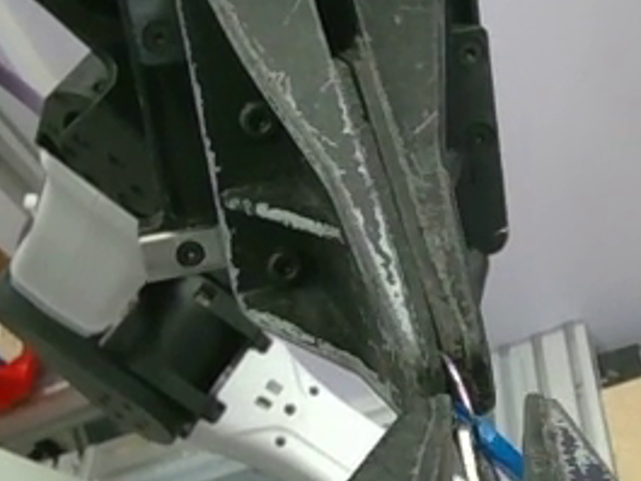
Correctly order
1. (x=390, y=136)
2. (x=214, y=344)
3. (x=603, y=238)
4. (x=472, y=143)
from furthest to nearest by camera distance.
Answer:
(x=603, y=238)
(x=214, y=344)
(x=472, y=143)
(x=390, y=136)

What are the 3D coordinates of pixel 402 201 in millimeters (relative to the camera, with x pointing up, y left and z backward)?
(6, -13, -167)

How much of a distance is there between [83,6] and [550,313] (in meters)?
0.631

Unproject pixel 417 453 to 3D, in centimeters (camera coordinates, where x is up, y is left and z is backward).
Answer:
(-2.3, -1.1, -11.4)

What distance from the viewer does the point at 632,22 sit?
2.277 ft

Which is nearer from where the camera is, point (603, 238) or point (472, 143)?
point (472, 143)

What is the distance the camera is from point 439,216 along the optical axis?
164 millimetres

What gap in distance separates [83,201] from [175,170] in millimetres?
229

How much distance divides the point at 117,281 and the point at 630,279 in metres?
0.479

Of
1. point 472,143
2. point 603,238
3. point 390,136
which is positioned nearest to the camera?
point 390,136

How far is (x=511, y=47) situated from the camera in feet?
2.347

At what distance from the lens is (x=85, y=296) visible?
517 millimetres

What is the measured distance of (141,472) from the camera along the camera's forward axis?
101.6 centimetres

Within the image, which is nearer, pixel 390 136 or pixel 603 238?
pixel 390 136

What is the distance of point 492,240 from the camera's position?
226 mm

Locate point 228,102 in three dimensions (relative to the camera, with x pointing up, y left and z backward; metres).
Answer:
(0.026, 0.017, -0.208)

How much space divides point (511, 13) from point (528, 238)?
19.6 cm

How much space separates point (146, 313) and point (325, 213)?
360 mm

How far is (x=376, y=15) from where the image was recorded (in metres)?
0.183

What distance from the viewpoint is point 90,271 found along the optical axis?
0.499 meters

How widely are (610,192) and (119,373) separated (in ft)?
1.344

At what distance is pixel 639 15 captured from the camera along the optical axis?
2.264 feet
